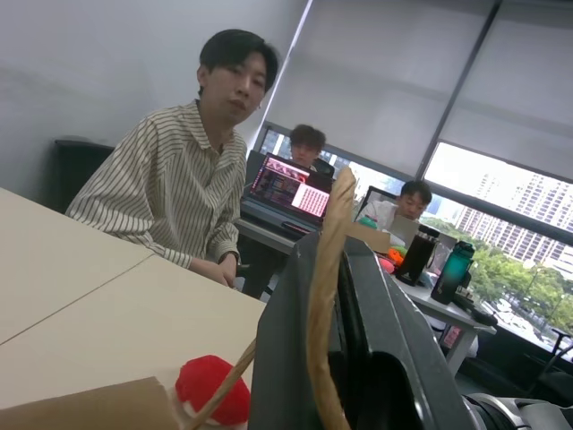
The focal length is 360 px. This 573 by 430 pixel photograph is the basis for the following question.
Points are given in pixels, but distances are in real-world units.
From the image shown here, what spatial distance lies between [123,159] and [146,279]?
38.9 cm

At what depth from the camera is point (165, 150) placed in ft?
2.830

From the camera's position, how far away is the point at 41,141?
3.047 ft

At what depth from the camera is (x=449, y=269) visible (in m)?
1.215

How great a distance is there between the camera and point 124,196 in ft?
2.695

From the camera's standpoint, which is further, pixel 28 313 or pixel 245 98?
pixel 245 98

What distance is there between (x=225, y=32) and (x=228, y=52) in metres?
0.052

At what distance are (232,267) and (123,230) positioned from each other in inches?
12.08

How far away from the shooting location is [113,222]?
31.55 inches

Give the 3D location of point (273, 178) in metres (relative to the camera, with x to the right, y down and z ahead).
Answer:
(-0.046, -0.171, 1.540)

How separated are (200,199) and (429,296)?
34.93 inches

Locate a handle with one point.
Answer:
[323,296]

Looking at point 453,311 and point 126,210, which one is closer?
point 126,210

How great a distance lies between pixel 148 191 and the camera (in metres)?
0.877

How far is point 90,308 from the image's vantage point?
0.437 meters

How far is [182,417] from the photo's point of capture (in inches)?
12.90

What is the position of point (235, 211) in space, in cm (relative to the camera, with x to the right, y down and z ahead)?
(-15.1, -1.9, 108.9)

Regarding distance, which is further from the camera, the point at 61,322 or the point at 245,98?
the point at 245,98
